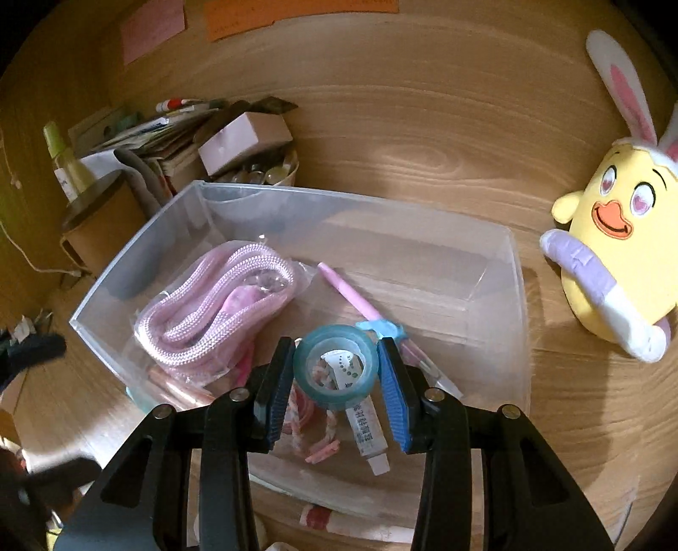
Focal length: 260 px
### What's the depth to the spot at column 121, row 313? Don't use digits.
Six inches.

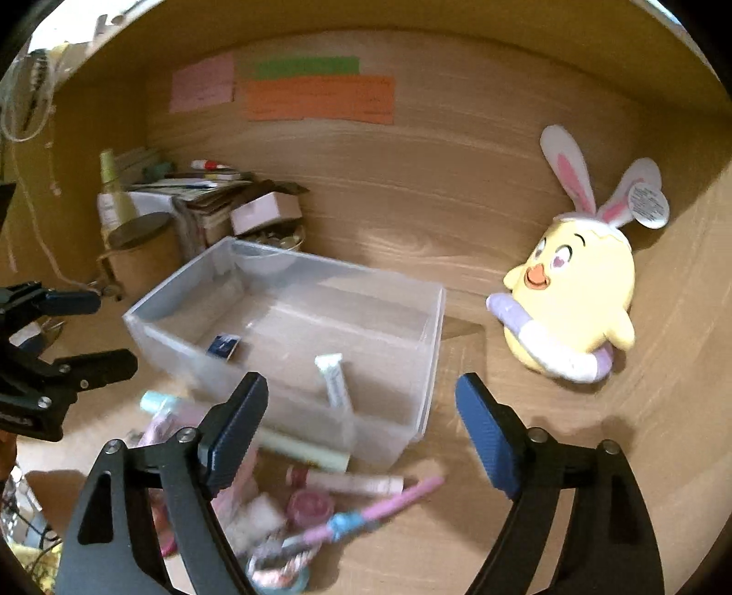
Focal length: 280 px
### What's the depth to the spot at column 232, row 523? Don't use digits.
Five inches.

